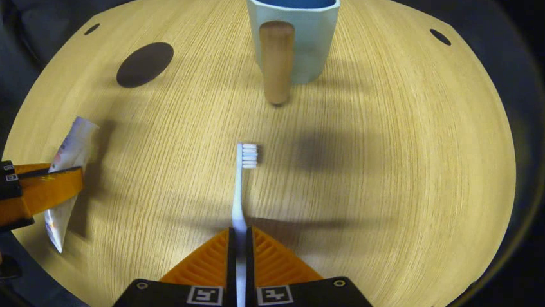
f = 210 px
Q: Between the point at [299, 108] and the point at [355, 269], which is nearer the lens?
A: the point at [355, 269]
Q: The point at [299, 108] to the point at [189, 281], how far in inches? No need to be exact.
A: Roughly 7 in.
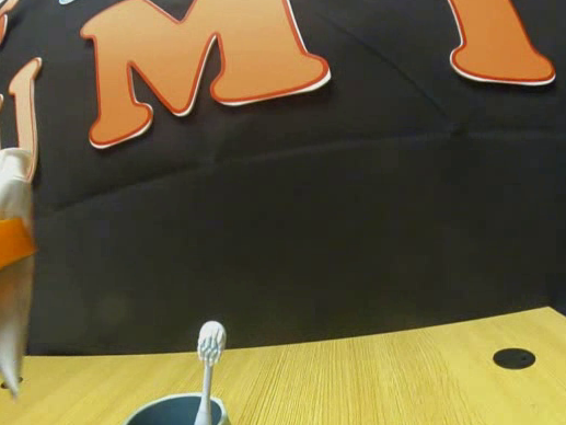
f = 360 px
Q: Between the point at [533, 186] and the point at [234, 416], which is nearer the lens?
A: the point at [234, 416]
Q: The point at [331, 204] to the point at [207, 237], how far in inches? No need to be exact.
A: Roughly 7 in.
